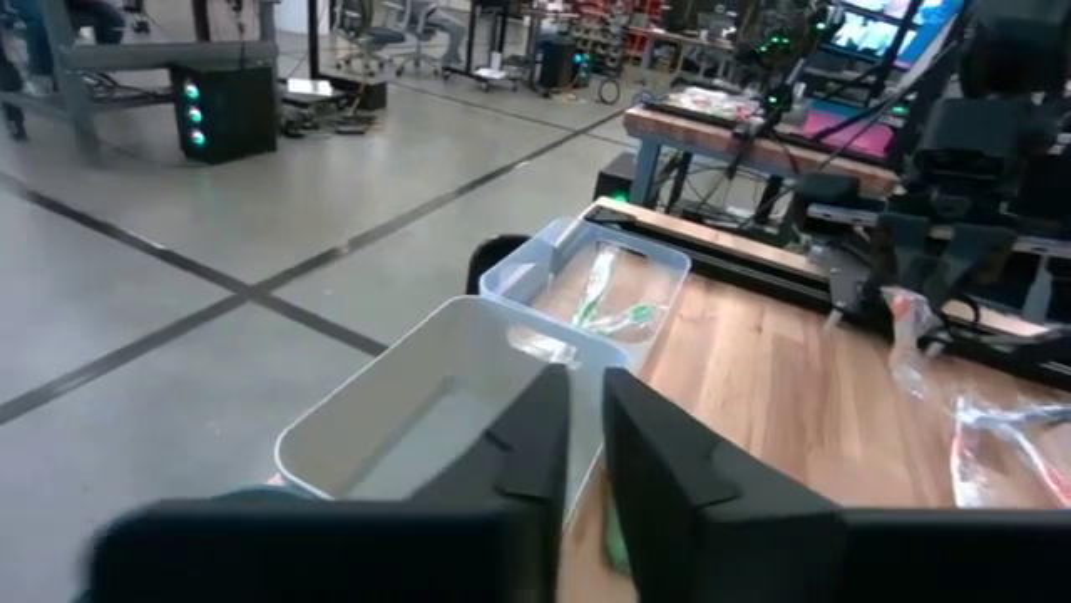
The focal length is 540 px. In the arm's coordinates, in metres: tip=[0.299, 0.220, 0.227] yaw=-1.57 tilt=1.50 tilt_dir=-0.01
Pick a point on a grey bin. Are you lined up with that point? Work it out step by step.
Grey bin: pixel (425, 411)
Spot straight below the gripper: below the picture
Error right in the picture ≈ -0.072 m
Error up in the picture ≈ 0.230 m
Picture right, in the arm's axes = (cos(yaw), sin(yaw)) = (cos(-1.57), sin(-1.57)) = (0.001, -1.000)
Picture up, in the arm's axes = (-sin(yaw), cos(yaw)) = (1.000, 0.001)
Move = error right · picture right + error up · picture up = -0.072 · (0.001, -1.000) + 0.230 · (1.000, 0.001) = (0.230, 0.072) m
Goal = tip + move = (0.299, 0.220) + (0.230, 0.072) = (0.529, 0.292) m
Length of the move = √(0.230² + 0.072²) = 0.241 m
Lined up (within 0.02 m)? 0.241 ≥ 0.02, so no
